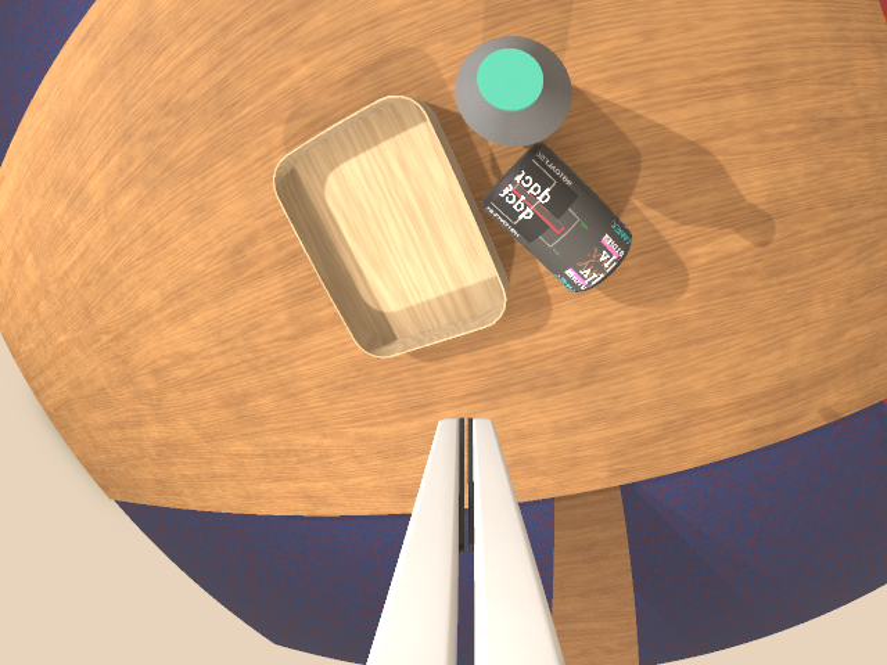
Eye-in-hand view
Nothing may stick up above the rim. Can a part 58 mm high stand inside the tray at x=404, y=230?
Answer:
No.
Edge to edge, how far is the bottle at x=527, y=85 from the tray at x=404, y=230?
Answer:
35 mm.
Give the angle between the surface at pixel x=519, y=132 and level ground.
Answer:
60°.
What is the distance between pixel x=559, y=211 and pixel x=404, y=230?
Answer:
161 mm.
